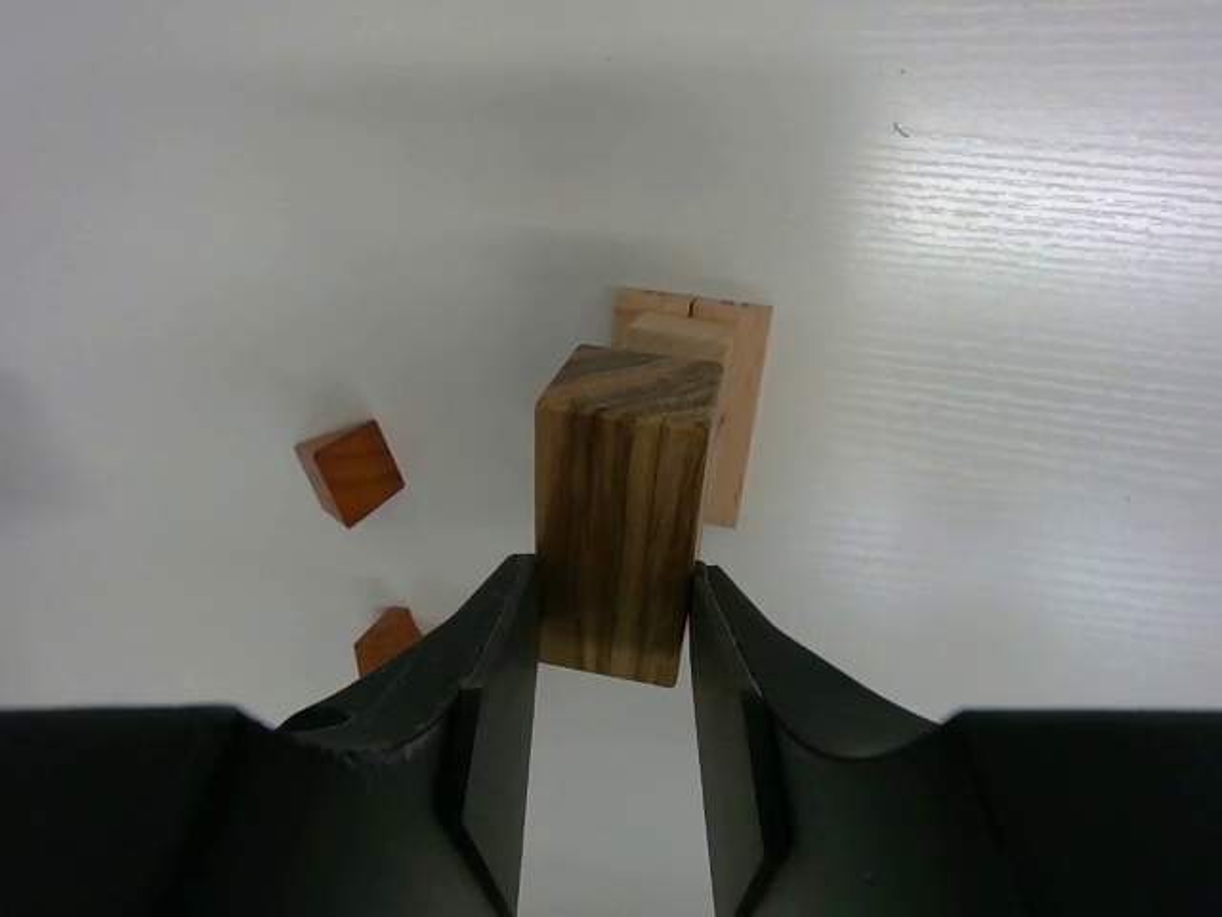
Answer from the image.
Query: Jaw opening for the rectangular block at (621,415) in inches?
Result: around 1.2 inches
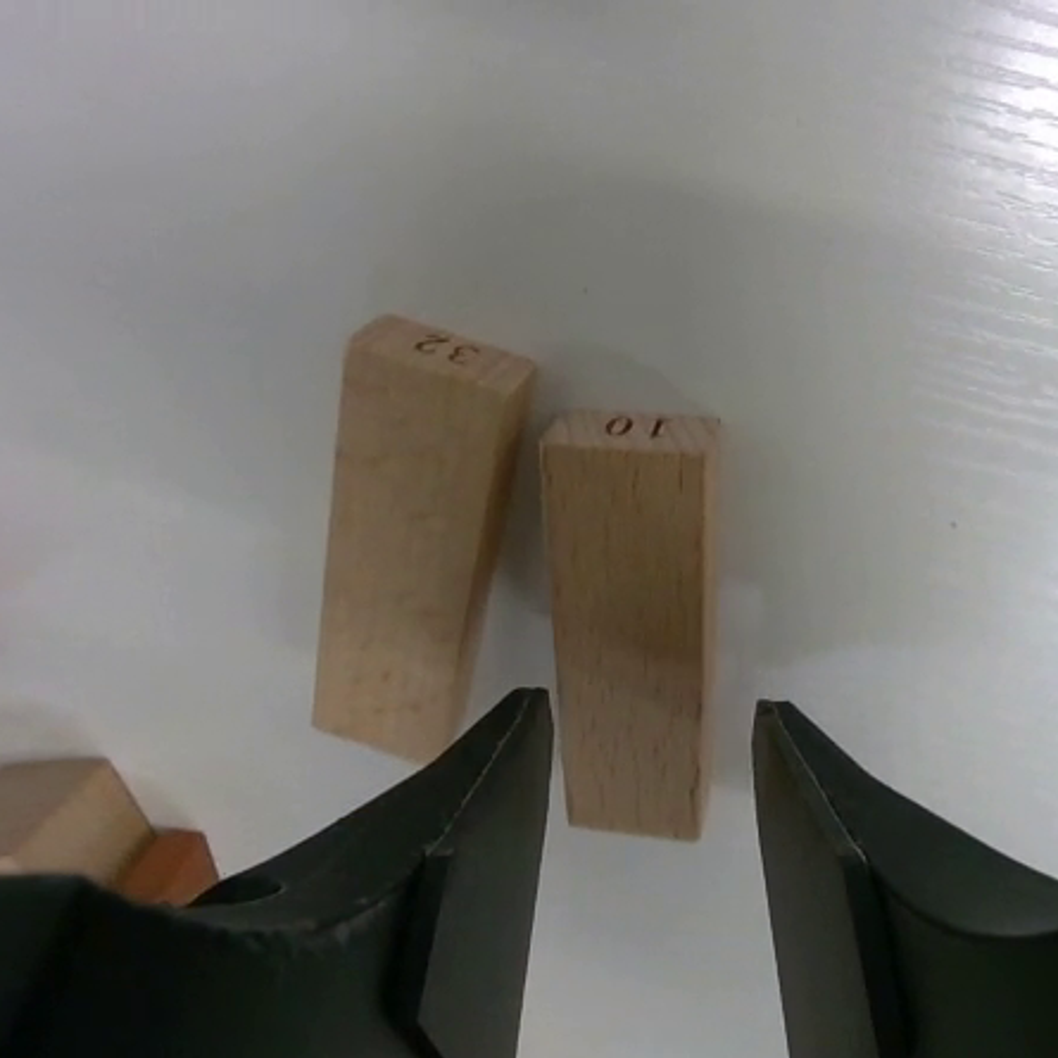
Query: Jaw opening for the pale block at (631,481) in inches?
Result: around 1.0 inches
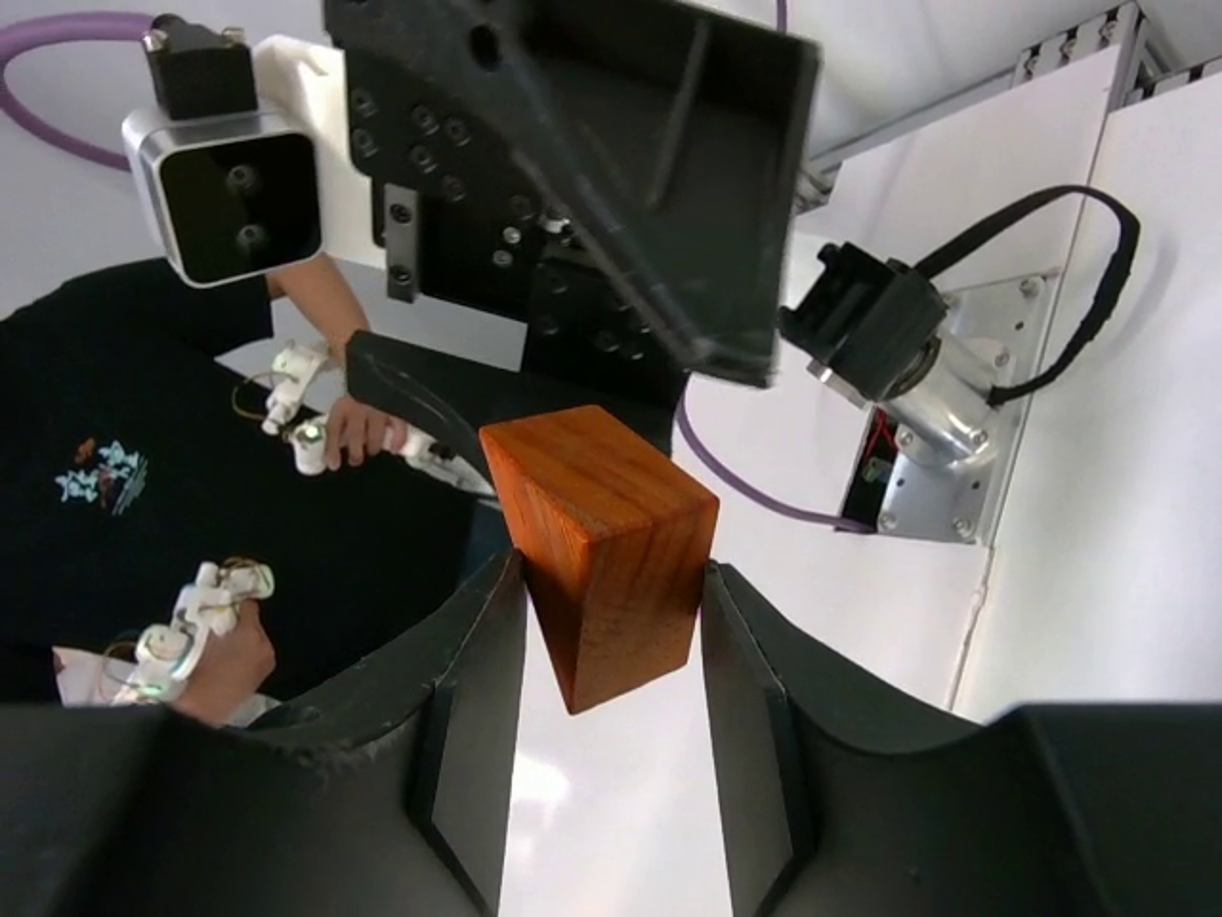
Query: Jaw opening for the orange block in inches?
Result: around 1.5 inches
